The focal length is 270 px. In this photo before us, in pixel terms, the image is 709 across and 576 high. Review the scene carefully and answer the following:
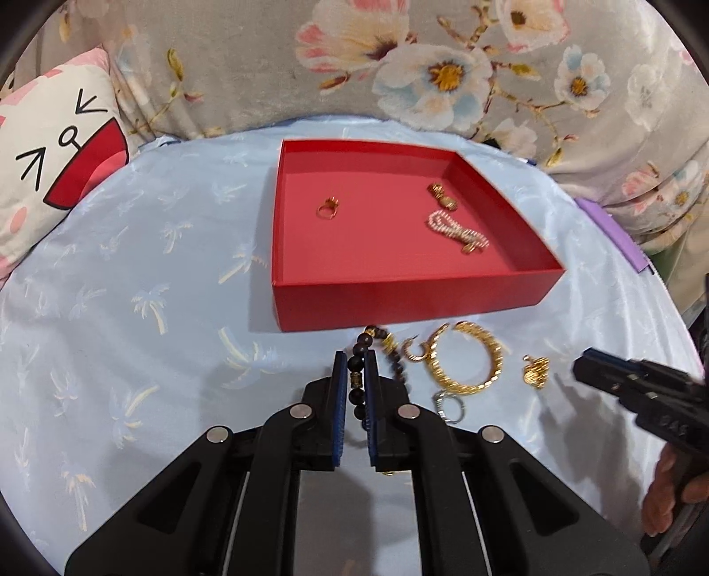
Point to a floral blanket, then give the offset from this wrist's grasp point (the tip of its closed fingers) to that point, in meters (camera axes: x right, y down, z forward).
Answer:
(443, 67), offset (0.153, -0.416, 0.207)

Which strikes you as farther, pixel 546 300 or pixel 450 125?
pixel 450 125

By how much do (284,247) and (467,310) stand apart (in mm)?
163

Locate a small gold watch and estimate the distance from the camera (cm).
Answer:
[443,197], 31.7 cm

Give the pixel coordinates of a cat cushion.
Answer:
(57,145)

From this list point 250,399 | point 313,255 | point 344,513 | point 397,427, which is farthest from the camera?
point 313,255

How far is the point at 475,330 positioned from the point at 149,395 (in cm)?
23.9

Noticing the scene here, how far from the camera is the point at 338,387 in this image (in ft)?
0.303

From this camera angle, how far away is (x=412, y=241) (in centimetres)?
26.1

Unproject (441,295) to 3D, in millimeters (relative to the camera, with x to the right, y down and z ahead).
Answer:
(58, 5, 177)

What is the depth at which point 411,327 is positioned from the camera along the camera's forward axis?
19.4 cm

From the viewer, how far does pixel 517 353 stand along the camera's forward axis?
187mm

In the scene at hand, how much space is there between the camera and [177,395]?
0.133 m

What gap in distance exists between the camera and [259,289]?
0.657 ft

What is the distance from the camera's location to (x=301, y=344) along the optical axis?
0.571 ft

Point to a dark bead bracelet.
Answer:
(357, 363)

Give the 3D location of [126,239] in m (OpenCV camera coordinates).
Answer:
(-0.251, -0.052, 0.218)

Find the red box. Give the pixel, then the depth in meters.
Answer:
(399, 305), 0.176 meters

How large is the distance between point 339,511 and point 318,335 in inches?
4.47

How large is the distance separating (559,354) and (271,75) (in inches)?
21.73

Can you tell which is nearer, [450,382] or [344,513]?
[344,513]

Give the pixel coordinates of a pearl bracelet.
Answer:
[456, 227]

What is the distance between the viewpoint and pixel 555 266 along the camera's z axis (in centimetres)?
20.2
